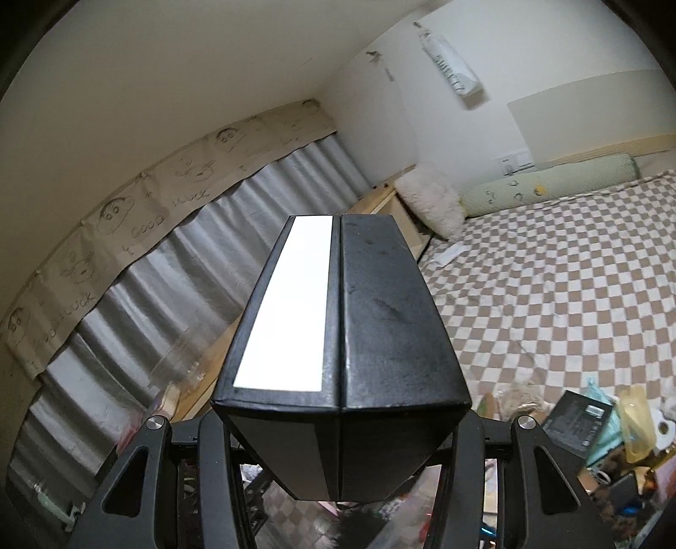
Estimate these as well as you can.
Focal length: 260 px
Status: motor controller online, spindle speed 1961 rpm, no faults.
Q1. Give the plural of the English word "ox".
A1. oxen

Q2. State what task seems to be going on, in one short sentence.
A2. A gripper is holding and moving a box.

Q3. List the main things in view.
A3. box, gripper, bed, pillow, bolster, curtain, clutter

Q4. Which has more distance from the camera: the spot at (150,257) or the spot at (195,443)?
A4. That's the spot at (150,257).

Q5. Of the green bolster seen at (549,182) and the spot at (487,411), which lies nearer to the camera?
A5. the spot at (487,411)

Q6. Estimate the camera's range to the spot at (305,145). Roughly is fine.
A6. 1.10 m from the camera.

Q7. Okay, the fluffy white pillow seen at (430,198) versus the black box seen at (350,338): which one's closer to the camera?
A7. The black box is closest.

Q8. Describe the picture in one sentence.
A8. A gripper holds a dark box with a white strip in a bedroom with a checkered bed, a grey curtain and a pile of clutter.

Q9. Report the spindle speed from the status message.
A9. 1961 rpm

